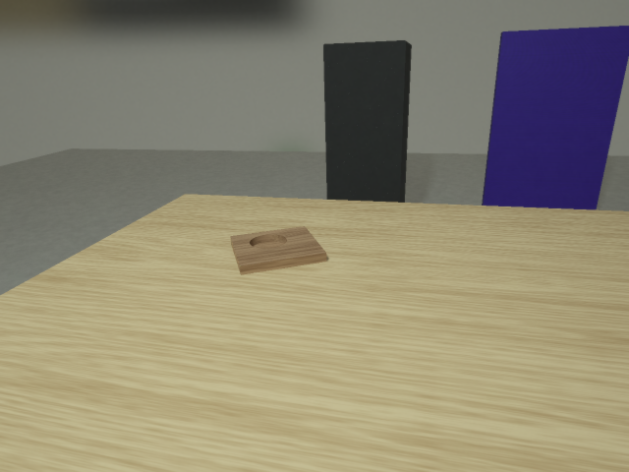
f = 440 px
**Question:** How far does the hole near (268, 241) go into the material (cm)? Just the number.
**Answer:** 1.0

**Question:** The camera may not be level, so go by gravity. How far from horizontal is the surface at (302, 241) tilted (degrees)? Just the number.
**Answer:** 0

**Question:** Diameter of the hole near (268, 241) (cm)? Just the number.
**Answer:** 4.8

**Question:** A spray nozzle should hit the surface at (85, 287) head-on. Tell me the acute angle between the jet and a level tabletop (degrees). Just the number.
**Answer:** 90

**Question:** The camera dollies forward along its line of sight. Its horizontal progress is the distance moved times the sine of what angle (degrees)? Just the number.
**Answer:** 68

